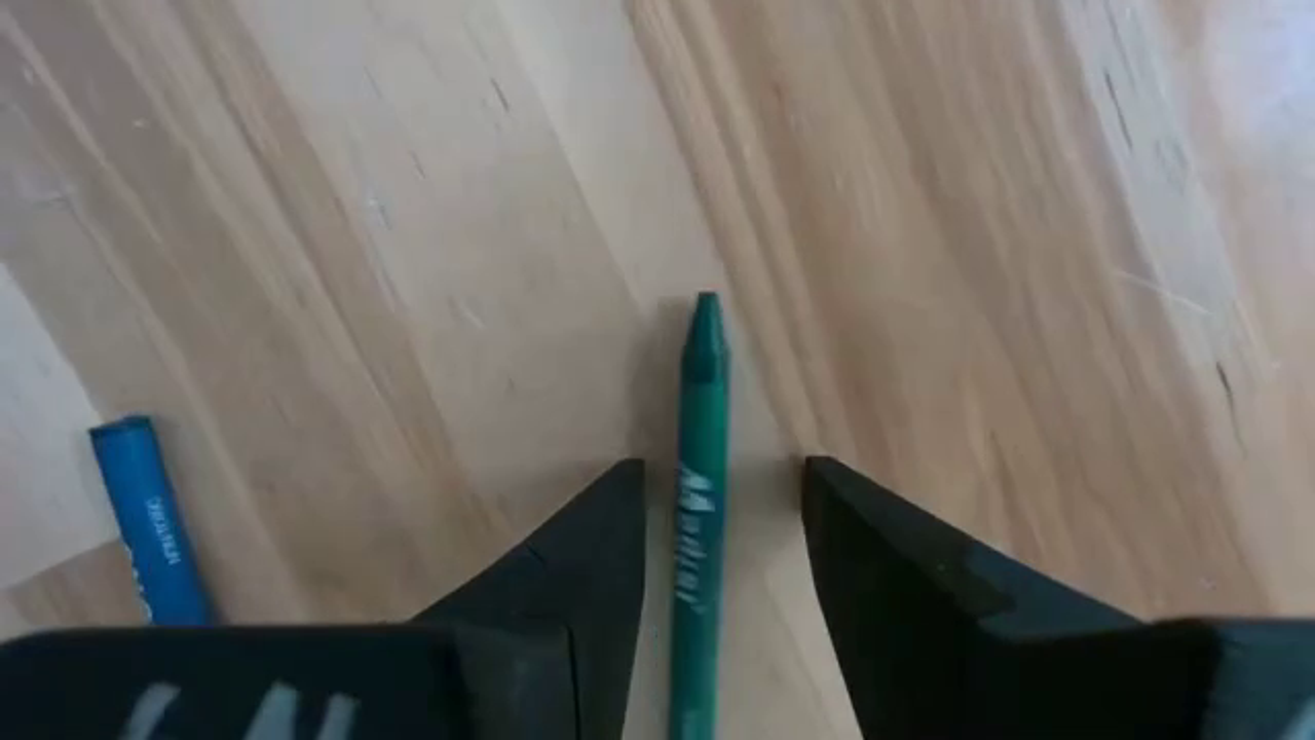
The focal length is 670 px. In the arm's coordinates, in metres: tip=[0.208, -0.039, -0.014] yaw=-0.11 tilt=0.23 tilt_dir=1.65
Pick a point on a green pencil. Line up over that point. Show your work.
Green pencil: at (705, 360)
Spot straight below the gripper: (734, 483)
Gap right in the image ≈ -0.004 m
Gap up in the image ≈ 0.022 m
Image right, in the arm's axes = (cos(yaw), sin(yaw)) = (cos(-0.11), sin(-0.11)) = (0.994, -0.110)
Image up, in the arm's axes = (-sin(yaw), cos(yaw)) = (0.110, 0.994)
Move = gap right * image right + gap up * image up = -0.004 * (0.994, -0.110) + 0.022 * (0.110, 0.994) = (-0.002, 0.022) m
Target = tip + move = (0.208, -0.039) + (-0.002, 0.022) = (0.206, -0.017) m
Distance to move = sqrt((-0.002)^2 + 0.022^2) = 0.022 m
Lined up to begin with (within 0.02 m)? 0.022 >= 0.02, so no
